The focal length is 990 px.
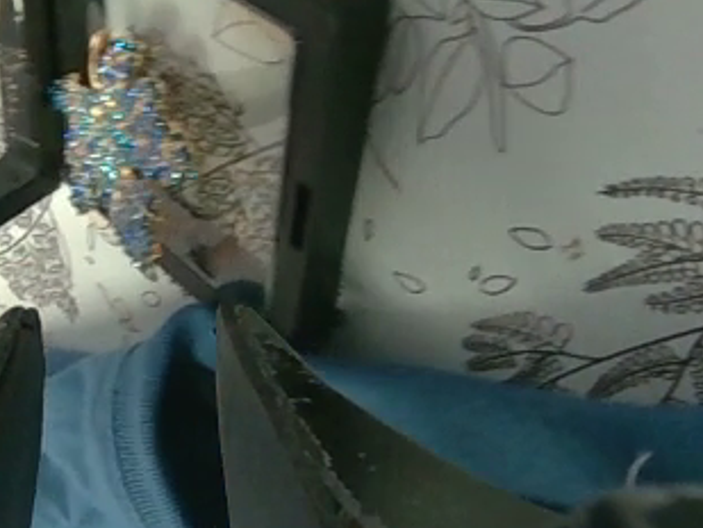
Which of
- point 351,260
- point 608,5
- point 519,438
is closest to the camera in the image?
point 608,5

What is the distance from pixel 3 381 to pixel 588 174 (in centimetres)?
7.0

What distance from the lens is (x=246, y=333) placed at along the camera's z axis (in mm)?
133

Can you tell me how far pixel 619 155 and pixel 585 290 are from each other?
19 millimetres

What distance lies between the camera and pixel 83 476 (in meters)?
0.20

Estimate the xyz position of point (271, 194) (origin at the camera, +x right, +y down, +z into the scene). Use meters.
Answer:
(-0.013, -0.011, 0.155)

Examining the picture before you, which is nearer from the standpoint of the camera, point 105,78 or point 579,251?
point 579,251

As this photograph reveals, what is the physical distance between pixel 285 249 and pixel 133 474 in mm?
55

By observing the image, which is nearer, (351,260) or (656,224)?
(656,224)

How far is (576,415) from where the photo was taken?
4.88 inches

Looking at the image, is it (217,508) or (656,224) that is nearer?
(656,224)

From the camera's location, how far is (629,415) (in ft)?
0.39

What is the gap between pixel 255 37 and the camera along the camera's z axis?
143 millimetres

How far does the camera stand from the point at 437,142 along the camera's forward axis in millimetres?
131

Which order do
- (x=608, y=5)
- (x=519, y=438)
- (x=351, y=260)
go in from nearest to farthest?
1. (x=608, y=5)
2. (x=519, y=438)
3. (x=351, y=260)

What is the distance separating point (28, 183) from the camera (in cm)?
17.9

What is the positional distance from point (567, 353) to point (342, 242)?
0.04 m

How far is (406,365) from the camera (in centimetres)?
15.6

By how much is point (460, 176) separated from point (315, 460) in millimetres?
52

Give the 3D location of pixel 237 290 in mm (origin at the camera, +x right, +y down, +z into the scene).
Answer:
(-20, 4, 168)

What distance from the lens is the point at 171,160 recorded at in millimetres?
164

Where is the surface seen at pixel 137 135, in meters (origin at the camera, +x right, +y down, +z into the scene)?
(-0.036, -0.021, 0.161)

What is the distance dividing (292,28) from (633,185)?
0.04 m
